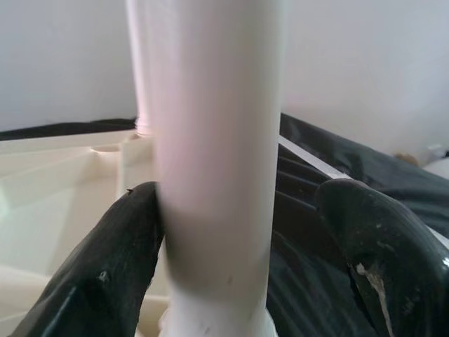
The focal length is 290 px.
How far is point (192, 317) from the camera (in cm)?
9.0
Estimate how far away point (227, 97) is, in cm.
6.8
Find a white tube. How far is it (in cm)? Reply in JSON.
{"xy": [215, 50], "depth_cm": 6.5}
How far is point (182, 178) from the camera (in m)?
0.076
